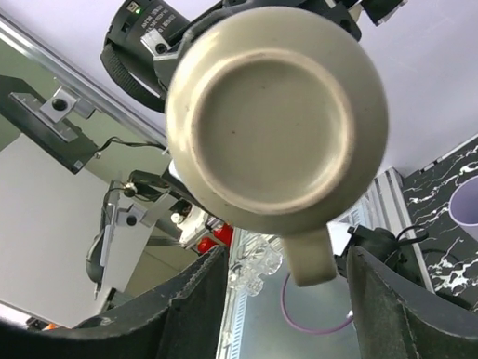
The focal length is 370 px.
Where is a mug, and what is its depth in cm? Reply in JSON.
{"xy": [278, 121], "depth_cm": 8.4}
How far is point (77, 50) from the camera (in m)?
0.647
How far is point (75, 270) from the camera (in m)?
2.052
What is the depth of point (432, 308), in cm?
8.2
